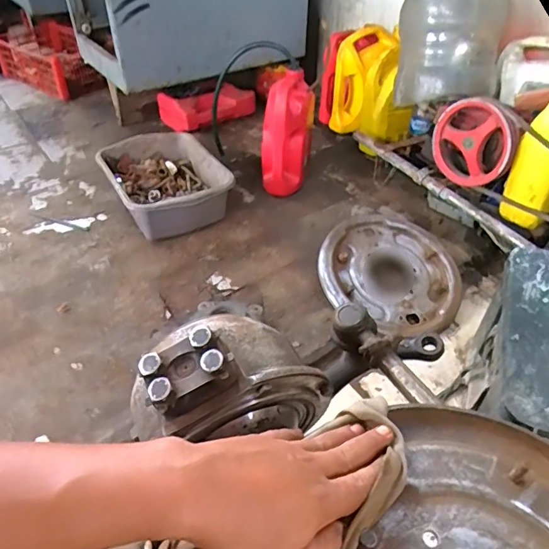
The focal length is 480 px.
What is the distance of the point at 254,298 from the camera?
0.979 metres

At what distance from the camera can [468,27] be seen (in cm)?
96.1

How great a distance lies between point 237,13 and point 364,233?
26.37 inches

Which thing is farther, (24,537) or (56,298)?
(56,298)

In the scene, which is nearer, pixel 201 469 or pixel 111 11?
pixel 201 469

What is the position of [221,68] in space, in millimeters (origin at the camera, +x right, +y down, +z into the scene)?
(-142, -550, 1284)

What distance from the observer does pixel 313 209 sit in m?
1.207

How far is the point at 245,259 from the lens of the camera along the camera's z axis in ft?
3.513

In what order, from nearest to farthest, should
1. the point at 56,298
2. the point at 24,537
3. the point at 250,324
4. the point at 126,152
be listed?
1. the point at 24,537
2. the point at 250,324
3. the point at 56,298
4. the point at 126,152

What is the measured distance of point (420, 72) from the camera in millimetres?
1042

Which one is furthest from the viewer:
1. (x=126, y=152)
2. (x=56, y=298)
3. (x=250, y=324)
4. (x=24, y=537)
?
(x=126, y=152)

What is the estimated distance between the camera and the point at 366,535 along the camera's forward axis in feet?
1.004

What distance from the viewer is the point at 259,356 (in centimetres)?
42.6

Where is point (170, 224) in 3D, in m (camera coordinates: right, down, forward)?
(-0.235, -0.113, 1.082)

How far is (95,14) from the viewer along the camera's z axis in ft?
4.224

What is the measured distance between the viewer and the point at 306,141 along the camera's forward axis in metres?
1.172

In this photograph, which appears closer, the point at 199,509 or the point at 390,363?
the point at 199,509

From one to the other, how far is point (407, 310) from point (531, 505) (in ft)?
2.073

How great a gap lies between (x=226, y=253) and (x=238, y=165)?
37.9 centimetres

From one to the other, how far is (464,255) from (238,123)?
2.576ft

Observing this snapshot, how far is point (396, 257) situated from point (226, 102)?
2.365 feet

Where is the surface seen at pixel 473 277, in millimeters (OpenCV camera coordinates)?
(433, 8, 1046)

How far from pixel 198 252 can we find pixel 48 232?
1.173 ft
